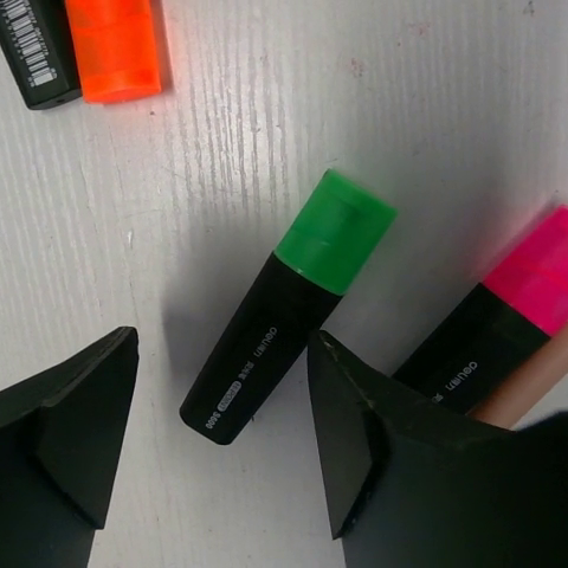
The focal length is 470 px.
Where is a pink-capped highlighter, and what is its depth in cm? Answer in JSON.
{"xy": [562, 263], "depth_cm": 13.4}
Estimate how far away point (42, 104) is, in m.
0.155
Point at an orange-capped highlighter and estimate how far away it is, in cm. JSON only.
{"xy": [113, 30], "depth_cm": 14.0}
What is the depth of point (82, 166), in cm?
16.6
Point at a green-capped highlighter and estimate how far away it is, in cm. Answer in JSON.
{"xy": [342, 224], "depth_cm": 14.2}
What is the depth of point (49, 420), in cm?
8.3
